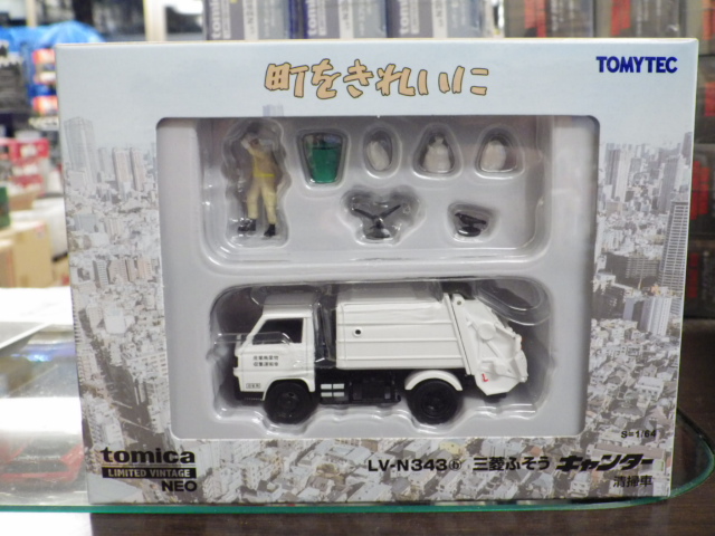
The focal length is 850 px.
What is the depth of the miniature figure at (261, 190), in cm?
22.2
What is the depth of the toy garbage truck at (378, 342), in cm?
23.9
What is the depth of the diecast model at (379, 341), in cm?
23.9
